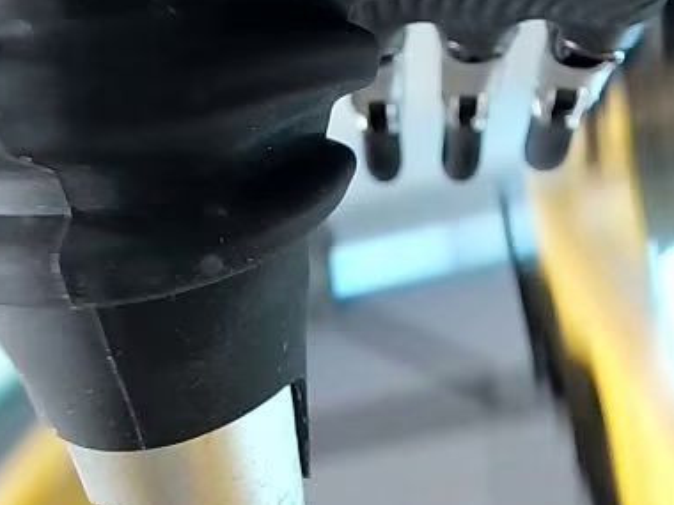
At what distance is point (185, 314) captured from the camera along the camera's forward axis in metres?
0.074

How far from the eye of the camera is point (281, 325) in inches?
3.32

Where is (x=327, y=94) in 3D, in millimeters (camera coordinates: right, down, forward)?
(-1, -20, 67)

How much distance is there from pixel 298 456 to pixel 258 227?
0.177 ft

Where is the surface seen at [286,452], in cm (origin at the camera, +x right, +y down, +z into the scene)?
(-0.9, 3.6, 9.7)

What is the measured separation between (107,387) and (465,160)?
0.453 feet

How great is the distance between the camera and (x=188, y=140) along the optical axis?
5.9 cm

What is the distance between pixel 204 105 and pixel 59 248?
0.023 meters

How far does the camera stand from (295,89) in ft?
0.202

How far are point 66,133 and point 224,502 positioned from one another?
64 mm

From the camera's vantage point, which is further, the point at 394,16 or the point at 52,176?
the point at 394,16

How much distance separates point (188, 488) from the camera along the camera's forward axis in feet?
0.289

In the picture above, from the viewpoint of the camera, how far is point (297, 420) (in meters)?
0.099

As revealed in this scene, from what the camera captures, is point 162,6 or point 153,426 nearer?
point 162,6

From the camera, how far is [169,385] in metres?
0.080

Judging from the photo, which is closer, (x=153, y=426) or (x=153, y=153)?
(x=153, y=153)

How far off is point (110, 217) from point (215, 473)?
48 mm

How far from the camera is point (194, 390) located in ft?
0.266

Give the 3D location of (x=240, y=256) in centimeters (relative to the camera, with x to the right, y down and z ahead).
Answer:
(-1.2, 0.0, 6.7)

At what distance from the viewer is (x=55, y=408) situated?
8.2 cm

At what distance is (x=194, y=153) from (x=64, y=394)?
0.138ft
